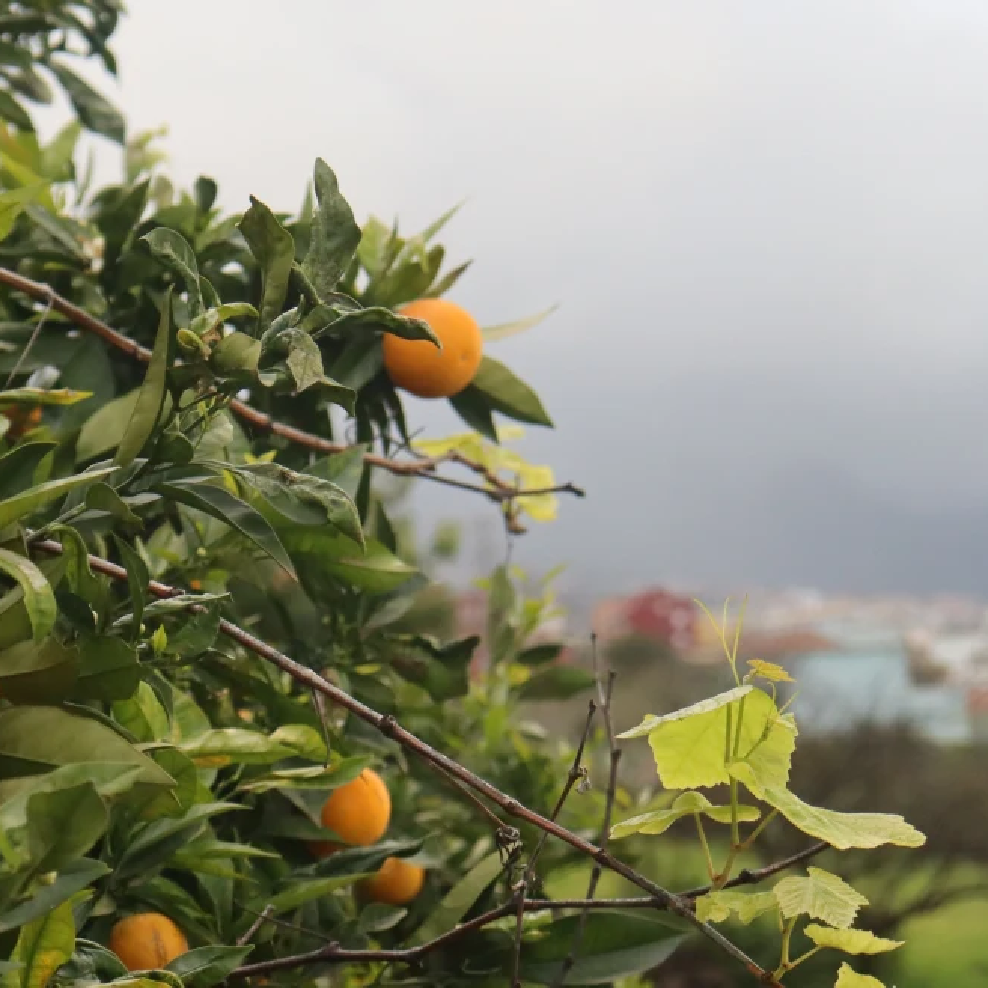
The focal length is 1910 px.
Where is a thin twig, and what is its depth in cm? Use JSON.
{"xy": [268, 423], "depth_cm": 133.3}
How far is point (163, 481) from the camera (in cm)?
105.8
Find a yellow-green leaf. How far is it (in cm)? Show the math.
Position in the image: (708, 741)
Opposite edges: (619, 737), (794, 737)
Size in the image = 794 - 619 = 175 px
Actual size ≈ 8.7 cm
Depth = focal length · actual size / size in the image = 1910 · 8.7 / 175 = 95.0 cm
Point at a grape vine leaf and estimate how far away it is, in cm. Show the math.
Position in the image: (842, 824)
Opposite edges: (758, 795), (925, 842)
Size in the image = √((925 - 758)² + (842 - 795)²) = 173 px
Actual size ≈ 8.5 cm
Depth = focal length · actual size / size in the image = 1910 · 8.5 / 173 = 93.8 cm
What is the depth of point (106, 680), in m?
1.027
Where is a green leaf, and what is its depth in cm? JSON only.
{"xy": [48, 746], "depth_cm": 96.7}
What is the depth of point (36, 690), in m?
1.001
